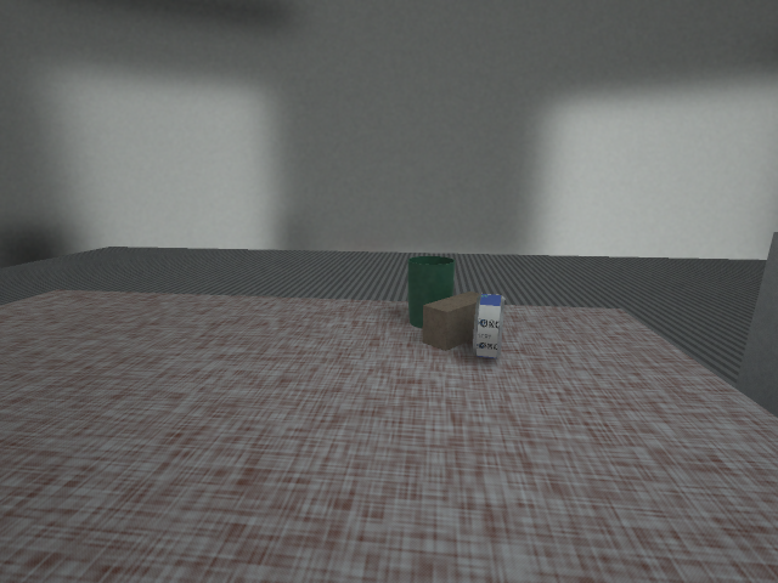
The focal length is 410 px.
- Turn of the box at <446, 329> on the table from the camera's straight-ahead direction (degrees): 47
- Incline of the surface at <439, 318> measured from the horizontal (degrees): 90
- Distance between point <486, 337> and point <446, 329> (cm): 6.8
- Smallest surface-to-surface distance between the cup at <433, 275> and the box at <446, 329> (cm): 1.4
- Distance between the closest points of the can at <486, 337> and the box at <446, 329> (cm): 1.2
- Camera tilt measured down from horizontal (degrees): 15
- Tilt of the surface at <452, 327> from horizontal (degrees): 90
